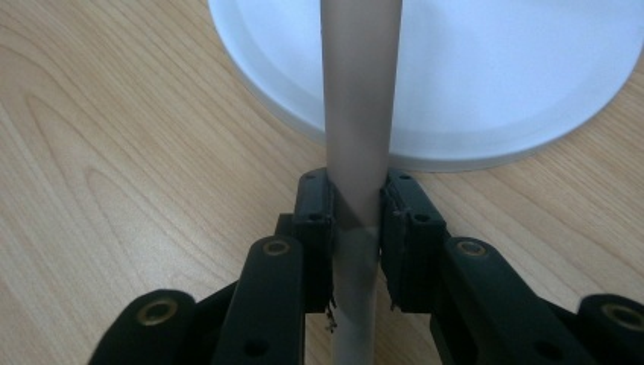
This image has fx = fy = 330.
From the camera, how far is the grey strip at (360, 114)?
roughly 7.6 cm

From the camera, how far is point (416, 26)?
roughly 14.8 cm

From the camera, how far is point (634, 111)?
roughly 14.7 cm

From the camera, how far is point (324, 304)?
roughly 8.2 cm

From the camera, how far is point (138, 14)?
roughly 16.2 cm

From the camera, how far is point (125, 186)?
roughly 13.5 cm

